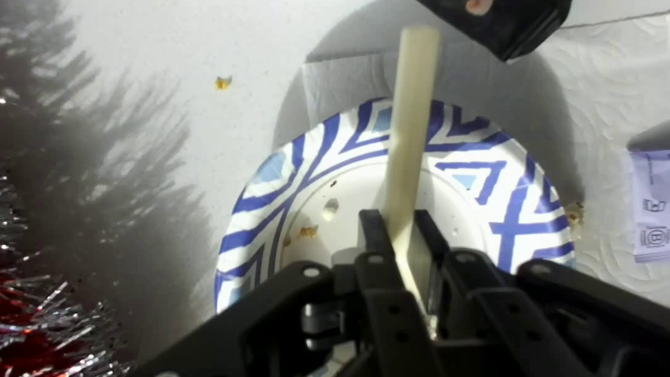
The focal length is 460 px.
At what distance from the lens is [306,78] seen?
208 millimetres

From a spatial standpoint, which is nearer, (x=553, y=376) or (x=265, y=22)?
(x=553, y=376)

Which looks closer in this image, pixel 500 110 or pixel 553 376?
pixel 553 376

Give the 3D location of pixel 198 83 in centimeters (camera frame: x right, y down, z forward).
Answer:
(-6.1, -4.7, 20.1)

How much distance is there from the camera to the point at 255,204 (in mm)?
172

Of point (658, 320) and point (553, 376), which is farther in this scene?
point (658, 320)

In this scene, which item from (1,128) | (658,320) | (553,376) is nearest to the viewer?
(553,376)

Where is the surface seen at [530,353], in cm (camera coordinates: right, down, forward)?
(3.6, 3.0, 8.5)

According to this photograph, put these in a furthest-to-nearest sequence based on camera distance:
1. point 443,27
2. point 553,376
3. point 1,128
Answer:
point 443,27
point 1,128
point 553,376

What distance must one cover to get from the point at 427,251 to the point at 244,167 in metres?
0.10

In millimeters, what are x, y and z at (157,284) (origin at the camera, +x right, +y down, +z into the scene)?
(-80, 43, 202)

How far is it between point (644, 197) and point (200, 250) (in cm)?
22.2

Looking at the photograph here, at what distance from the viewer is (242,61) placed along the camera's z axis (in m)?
0.20

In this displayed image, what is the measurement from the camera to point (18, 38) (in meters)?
0.19

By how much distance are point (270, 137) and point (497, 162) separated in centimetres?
10.0

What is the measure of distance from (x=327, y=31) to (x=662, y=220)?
0.633ft

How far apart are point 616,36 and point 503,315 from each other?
20.1 centimetres

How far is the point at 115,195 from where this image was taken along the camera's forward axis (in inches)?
7.76

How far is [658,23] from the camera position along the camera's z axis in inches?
9.37

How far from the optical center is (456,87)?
0.22m

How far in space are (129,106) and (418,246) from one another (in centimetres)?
13.7

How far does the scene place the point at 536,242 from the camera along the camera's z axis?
202 mm

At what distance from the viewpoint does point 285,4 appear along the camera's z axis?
20.5cm
